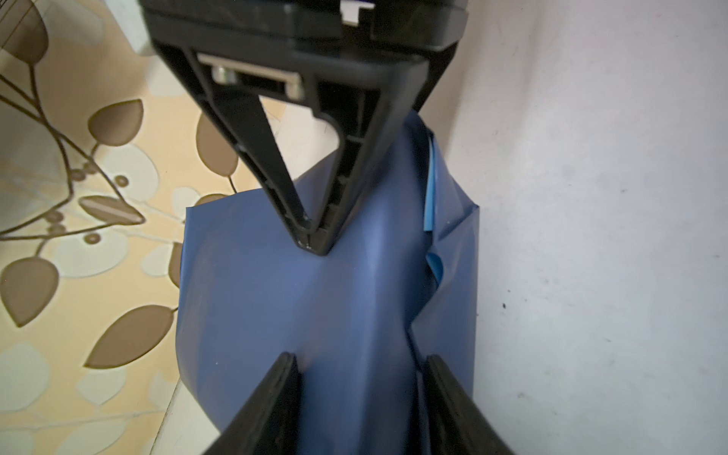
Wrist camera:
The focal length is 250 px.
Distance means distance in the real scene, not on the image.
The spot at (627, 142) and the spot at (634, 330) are 7.6 cm apart.
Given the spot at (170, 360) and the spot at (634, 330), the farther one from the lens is the spot at (170, 360).
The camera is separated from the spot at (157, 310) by 43.3 cm.
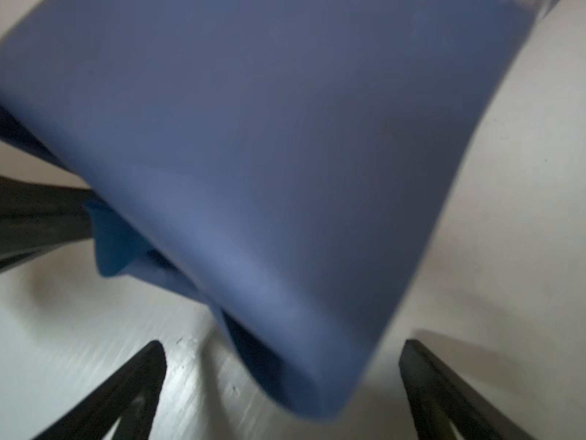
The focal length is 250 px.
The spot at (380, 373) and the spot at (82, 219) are 12.2 cm apart.
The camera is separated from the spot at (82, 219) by 8.3 cm.
